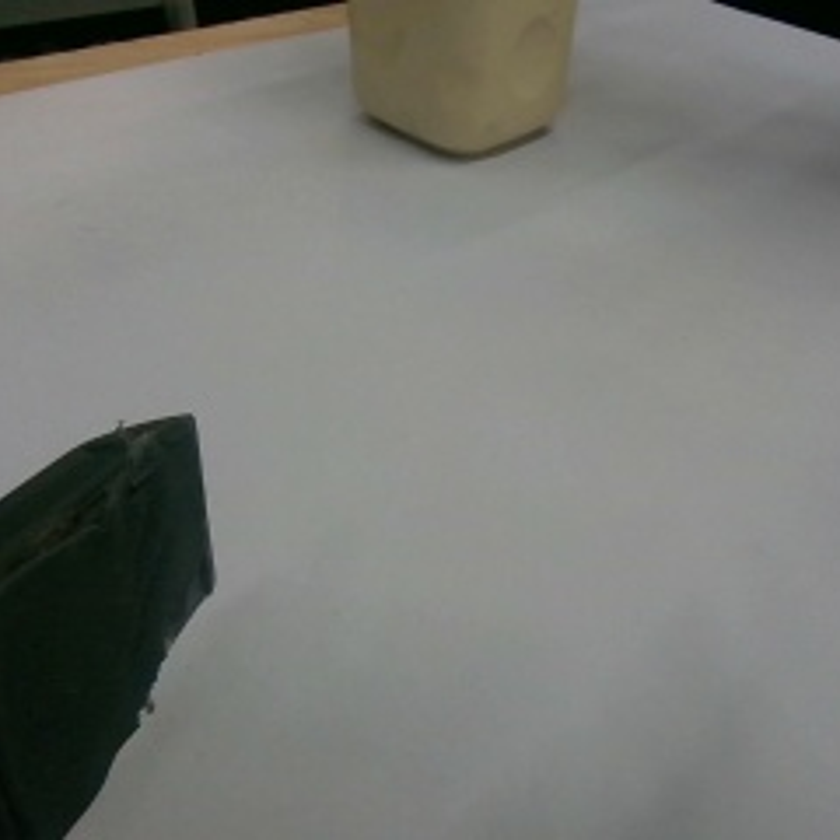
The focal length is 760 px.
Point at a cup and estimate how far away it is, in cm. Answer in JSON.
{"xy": [463, 68], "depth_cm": 31.0}
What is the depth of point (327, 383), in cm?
22.1
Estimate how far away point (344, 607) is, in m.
0.167
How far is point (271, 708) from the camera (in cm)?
14.9
